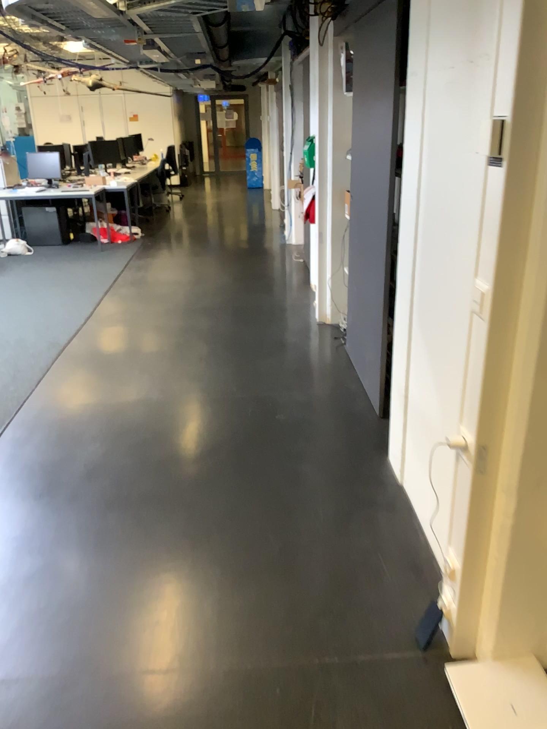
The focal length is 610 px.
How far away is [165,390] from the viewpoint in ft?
12.1

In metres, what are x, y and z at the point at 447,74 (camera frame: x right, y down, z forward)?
(0.54, -0.86, 1.87)

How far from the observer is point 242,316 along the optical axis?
498 cm

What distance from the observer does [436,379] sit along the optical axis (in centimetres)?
216

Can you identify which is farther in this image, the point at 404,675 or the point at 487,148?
the point at 404,675

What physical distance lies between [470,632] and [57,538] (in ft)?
5.14

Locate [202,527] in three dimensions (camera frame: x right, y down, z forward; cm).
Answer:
(-28, 69, 247)

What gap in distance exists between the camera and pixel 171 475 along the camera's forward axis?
2832 millimetres

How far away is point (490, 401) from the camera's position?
1537 millimetres

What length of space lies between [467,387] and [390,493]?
1044 millimetres

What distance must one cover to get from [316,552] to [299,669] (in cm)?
53

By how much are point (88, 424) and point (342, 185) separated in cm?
239

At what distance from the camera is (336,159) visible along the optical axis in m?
4.30

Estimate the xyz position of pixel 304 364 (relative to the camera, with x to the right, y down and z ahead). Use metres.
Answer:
(0.21, 0.05, 4.01)

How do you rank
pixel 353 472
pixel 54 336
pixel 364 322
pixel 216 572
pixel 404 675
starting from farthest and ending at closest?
pixel 54 336 > pixel 364 322 > pixel 353 472 > pixel 216 572 > pixel 404 675

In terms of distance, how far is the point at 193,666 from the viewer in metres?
1.84

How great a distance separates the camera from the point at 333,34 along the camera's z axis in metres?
3.97

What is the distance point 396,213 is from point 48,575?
2080 millimetres

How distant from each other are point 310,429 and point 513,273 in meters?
1.92

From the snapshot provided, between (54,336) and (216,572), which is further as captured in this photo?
(54,336)

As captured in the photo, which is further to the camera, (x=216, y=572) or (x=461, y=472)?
(x=216, y=572)

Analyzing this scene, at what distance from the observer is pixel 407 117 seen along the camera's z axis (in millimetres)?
2221

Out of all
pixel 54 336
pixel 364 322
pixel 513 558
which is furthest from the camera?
pixel 54 336
